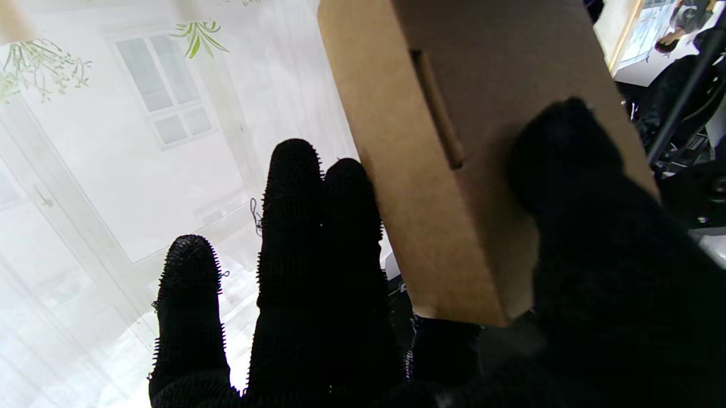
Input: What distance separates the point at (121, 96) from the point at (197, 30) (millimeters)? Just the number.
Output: 154
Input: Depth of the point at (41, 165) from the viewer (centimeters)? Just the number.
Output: 38.4
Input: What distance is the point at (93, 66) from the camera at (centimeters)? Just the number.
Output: 40.1
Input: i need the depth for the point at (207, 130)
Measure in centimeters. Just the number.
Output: 51.8
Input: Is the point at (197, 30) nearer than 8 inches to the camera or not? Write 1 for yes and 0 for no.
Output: 0
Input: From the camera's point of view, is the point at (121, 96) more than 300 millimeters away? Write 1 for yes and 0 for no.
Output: 1
